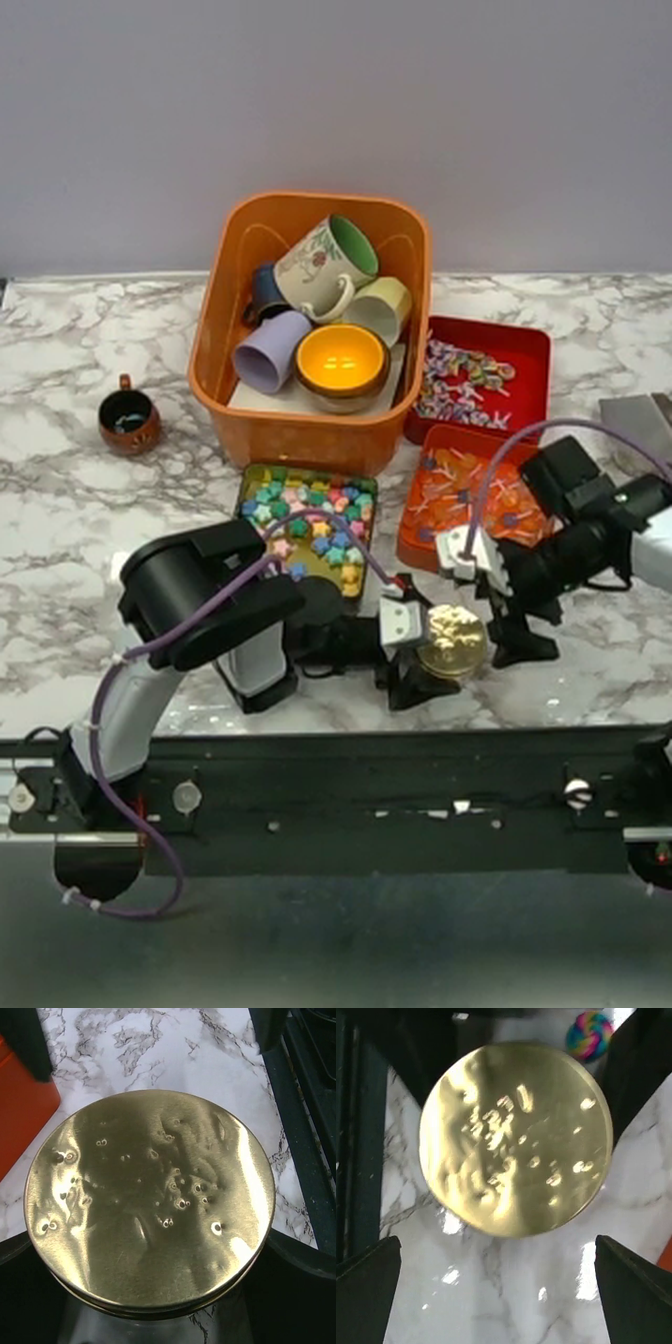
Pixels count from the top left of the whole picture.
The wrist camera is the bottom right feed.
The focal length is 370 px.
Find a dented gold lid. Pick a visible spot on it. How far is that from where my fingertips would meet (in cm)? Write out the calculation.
Where the fingertips would meet: at (496, 1245), depth ≈ 14.9 cm
Dented gold lid: at (515, 1139), depth ≈ 15.3 cm
Forward = object depth − fingertip depth = 15.3 − 14.9 = 0.4 cm
Right of the fingertips ≈ 0.8 cm
Down from the fingertips ≈ -4.4 cm
Distance = √(forward² + right² + down²) = √(0.4² + 0.8² + (-4.4)²) = 4.5 cm
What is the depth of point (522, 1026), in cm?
20.8
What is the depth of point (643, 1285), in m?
0.10
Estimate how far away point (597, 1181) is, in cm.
15.3
